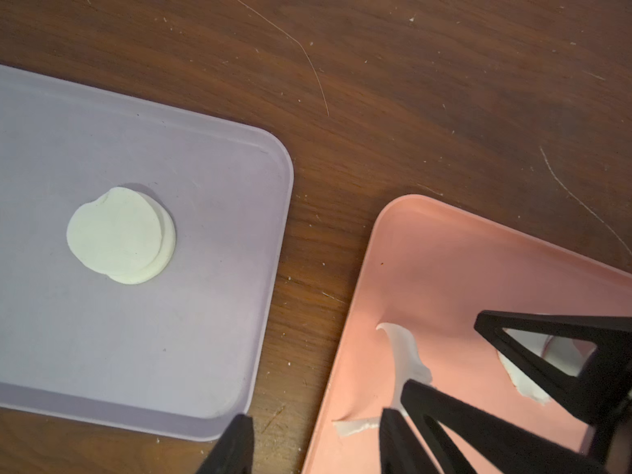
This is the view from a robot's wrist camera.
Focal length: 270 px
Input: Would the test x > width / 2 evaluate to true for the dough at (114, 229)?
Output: no
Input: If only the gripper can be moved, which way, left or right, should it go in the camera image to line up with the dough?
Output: left
